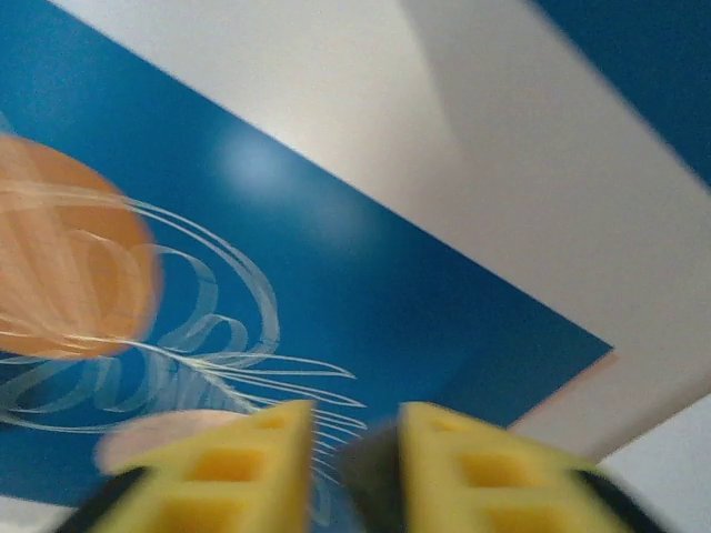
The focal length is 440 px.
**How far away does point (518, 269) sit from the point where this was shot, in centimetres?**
It's roughly 30.1 centimetres from the lens.

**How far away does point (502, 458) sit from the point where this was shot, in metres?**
That's 0.072 metres.

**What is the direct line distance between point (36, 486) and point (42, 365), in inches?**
That's roughly 6.4 inches.

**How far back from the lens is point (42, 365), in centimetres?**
It's 30.5 centimetres away.

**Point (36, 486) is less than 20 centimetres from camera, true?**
no

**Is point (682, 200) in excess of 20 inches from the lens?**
no

